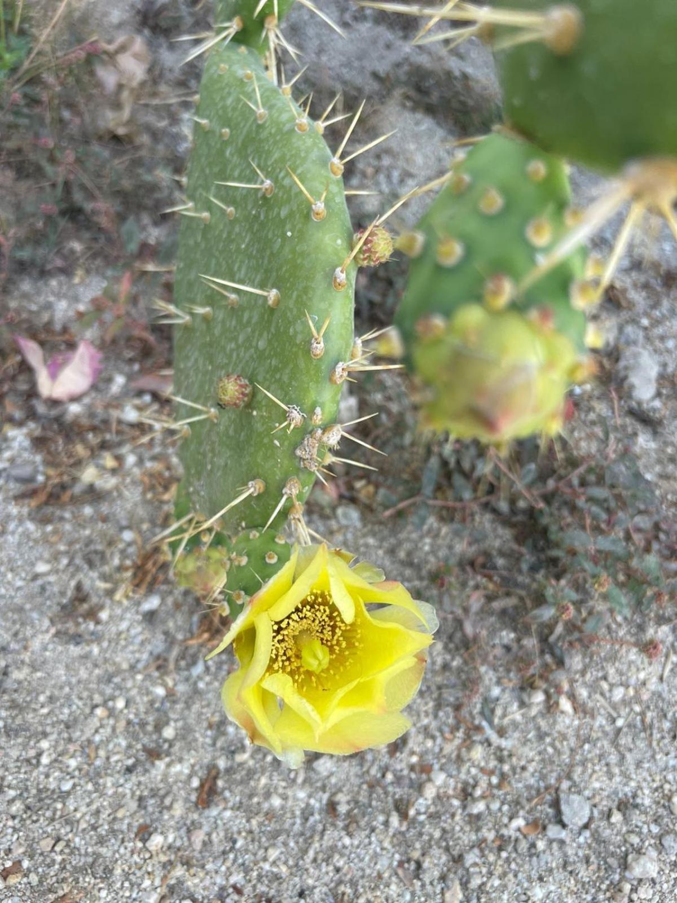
distance camera to the yellow cactus flower	336 mm.
the pink fallen petal located at [62, 369] grasp width	37 mm.
real distance the yellow cactus flower located at [326, 657] to the ring of stamens located at [313, 643]	7 mm.
farther object (the yellow petal located at [341, 731] | the pink fallen petal located at [62, 369])	The pink fallen petal.
object length the yellow petal located at [341, 731]	41 mm.
